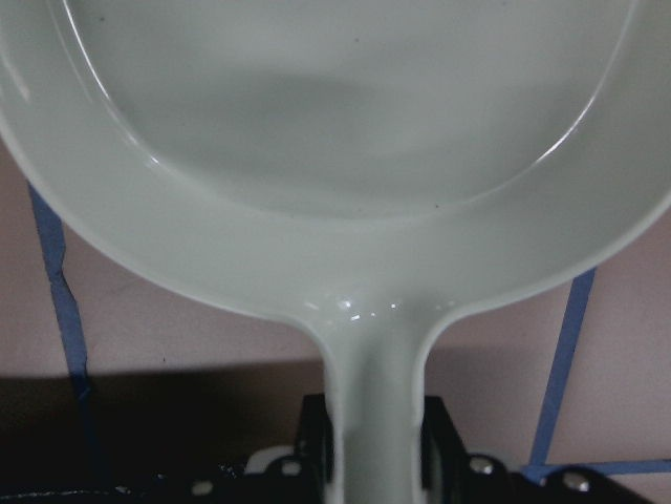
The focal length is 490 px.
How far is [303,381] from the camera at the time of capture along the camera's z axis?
243 mm

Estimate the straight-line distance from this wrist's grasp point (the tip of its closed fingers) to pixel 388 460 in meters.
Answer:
0.017

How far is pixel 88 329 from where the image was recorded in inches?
8.83

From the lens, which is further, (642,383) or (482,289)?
(642,383)

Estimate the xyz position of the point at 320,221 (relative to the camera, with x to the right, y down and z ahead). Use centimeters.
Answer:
(-0.7, -1.2, 19.4)

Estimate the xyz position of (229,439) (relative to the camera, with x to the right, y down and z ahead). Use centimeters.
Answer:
(-5.7, 9.8, 25.4)

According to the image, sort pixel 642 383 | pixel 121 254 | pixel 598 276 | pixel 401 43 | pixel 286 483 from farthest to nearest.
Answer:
pixel 642 383
pixel 598 276
pixel 401 43
pixel 121 254
pixel 286 483

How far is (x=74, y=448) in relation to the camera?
0.250 metres

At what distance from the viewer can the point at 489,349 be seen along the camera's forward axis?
0.801 feet

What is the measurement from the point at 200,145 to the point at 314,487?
0.428 feet

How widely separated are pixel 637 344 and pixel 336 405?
186mm

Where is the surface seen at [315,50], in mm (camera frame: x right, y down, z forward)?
(-8, -73, 178)

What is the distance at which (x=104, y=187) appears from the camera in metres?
0.154

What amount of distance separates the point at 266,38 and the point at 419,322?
11.4 cm

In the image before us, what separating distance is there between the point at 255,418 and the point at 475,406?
11.5cm

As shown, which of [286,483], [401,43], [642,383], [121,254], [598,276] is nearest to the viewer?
[286,483]

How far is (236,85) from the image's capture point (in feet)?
0.594

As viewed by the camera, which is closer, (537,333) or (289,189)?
(289,189)

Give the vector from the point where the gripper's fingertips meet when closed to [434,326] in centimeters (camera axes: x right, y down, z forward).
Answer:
(1.8, -3.5, -0.9)

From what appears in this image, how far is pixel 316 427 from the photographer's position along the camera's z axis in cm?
13.6

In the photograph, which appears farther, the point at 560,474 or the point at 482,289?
the point at 482,289

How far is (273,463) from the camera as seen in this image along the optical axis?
0.115m

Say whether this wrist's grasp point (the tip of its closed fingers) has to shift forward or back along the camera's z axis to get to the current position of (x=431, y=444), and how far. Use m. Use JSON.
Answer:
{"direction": "back", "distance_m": 0.027}

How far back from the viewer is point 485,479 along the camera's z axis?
0.355 feet

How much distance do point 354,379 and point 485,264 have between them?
0.193 ft

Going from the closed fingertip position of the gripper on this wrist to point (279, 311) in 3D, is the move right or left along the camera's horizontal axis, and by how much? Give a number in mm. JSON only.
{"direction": "left", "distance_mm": 30}

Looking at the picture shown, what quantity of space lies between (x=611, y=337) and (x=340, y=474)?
17.4 centimetres
